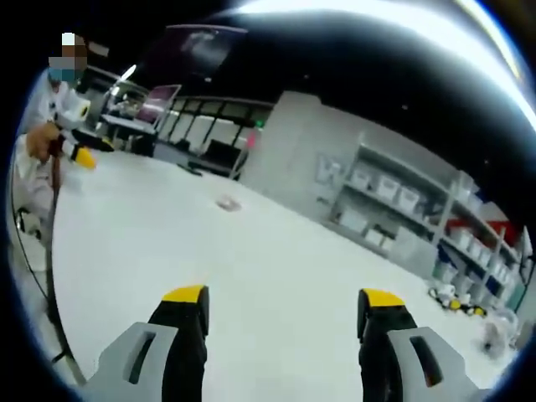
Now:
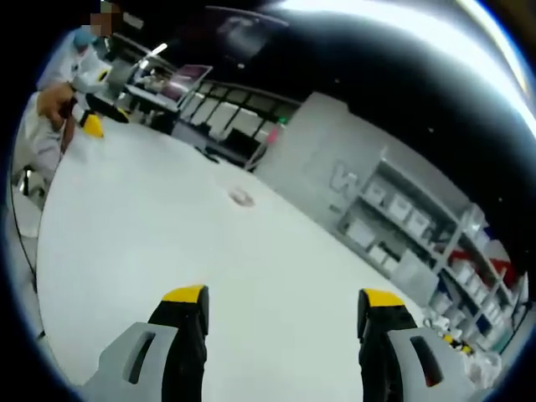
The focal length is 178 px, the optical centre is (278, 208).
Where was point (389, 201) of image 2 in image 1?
[376, 183]
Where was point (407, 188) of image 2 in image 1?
[392, 168]
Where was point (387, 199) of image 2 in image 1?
[373, 182]
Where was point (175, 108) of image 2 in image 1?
[152, 130]
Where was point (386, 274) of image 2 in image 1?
[385, 254]
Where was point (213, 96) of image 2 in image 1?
[188, 111]
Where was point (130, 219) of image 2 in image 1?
[130, 235]
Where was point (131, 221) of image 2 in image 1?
[131, 236]
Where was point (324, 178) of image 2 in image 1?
[308, 173]
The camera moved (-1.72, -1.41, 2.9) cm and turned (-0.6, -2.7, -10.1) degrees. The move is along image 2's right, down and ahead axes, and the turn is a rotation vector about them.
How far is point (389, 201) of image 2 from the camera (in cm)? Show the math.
In image 1: (376, 183)
Lens distortion: too large to triangulate
Depth by eye ~ 205.0 cm
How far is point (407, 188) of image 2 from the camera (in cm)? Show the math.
In image 1: (392, 168)
Lens distortion: too large to triangulate
Depth by eye ~ 199.4 cm
